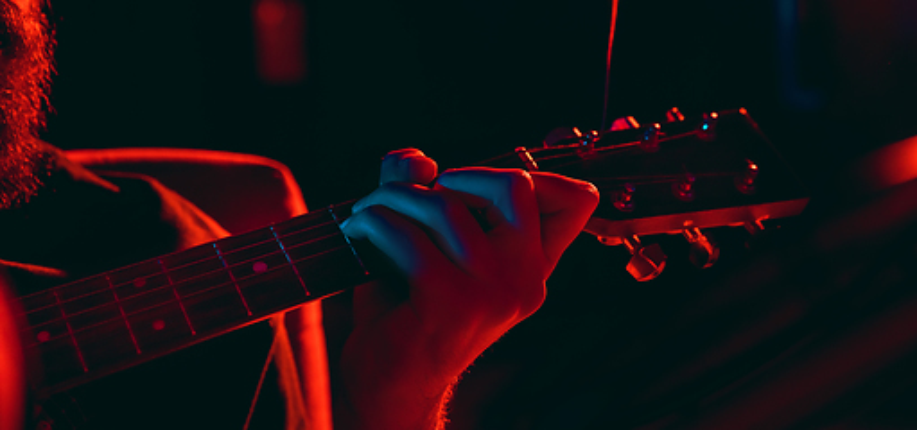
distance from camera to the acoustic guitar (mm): 302
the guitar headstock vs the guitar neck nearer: guitar neck
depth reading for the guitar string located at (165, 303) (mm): 287
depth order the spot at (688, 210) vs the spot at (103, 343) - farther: spot at (688, 210)
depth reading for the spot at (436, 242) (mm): 282
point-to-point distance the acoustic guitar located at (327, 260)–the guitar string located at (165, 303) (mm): 78
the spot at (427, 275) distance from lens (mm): 273
